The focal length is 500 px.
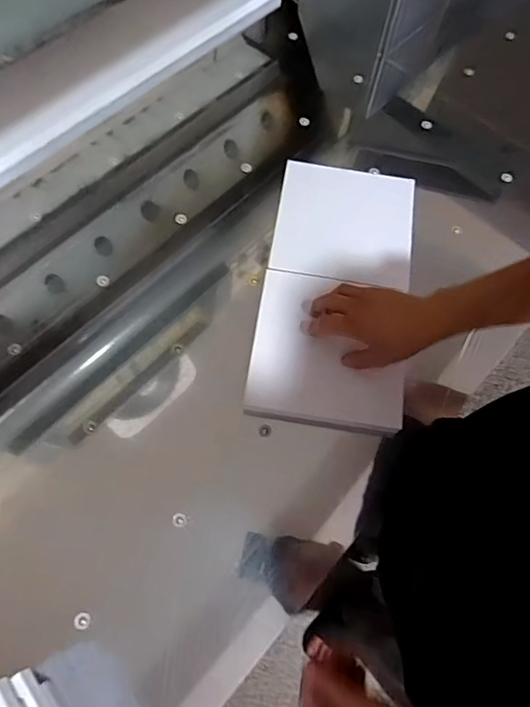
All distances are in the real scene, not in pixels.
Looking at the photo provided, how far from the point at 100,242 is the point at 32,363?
26.9cm

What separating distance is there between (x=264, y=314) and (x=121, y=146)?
0.518 meters

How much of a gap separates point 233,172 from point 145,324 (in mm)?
388

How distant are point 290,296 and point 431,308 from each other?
198mm

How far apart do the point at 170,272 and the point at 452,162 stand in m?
0.636

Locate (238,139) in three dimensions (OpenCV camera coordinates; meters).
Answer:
(-0.057, -0.465, 1.077)

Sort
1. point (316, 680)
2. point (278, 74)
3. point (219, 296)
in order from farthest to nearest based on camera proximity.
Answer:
point (219, 296) → point (278, 74) → point (316, 680)

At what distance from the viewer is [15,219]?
88.8 centimetres

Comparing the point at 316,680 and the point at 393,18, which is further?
the point at 393,18

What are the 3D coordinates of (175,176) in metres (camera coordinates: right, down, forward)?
(-0.184, -0.364, 1.017)

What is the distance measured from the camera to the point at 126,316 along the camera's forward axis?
107.0 centimetres

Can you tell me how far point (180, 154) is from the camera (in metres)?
1.007

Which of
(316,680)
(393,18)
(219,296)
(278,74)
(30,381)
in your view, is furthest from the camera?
(219,296)

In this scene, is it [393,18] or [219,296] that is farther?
[219,296]

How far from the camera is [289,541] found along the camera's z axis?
1146mm

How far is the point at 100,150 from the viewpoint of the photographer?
3.051 feet

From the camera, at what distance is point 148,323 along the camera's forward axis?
111.1 cm

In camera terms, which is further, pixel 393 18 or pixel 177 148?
pixel 177 148

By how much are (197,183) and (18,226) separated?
1.196ft

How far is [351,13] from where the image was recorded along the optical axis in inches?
37.17

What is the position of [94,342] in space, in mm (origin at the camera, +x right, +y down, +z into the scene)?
(-359, -23, 1044)

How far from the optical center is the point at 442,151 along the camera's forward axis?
103.9 cm

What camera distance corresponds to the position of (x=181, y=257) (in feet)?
3.520
